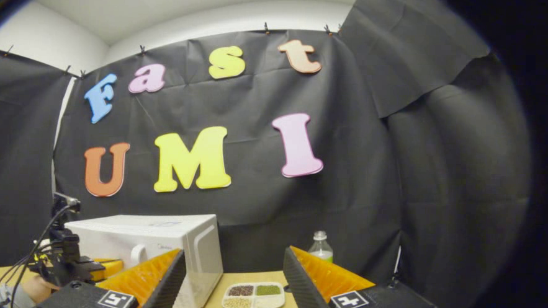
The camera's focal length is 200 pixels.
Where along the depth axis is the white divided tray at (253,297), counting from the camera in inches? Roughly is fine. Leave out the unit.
15
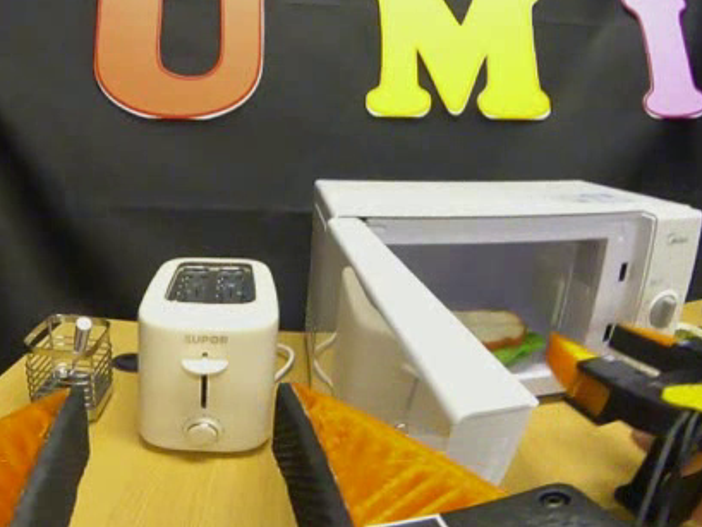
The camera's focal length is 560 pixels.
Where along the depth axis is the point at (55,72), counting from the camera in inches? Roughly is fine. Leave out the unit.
27
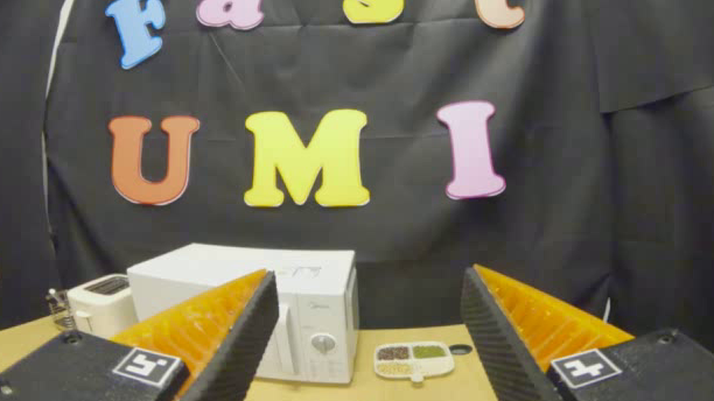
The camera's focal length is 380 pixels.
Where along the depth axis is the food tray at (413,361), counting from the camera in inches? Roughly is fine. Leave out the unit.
28
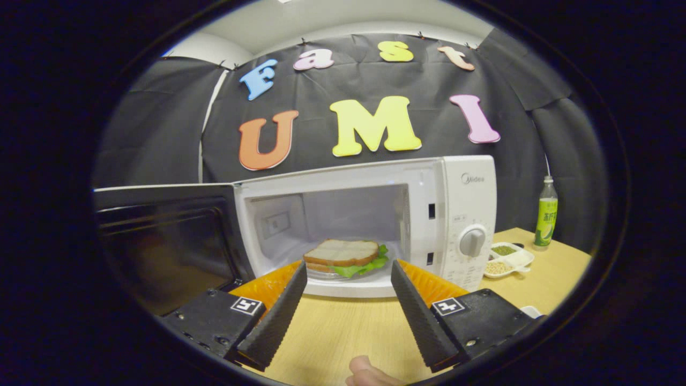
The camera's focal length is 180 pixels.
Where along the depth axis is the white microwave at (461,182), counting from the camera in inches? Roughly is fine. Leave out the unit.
7
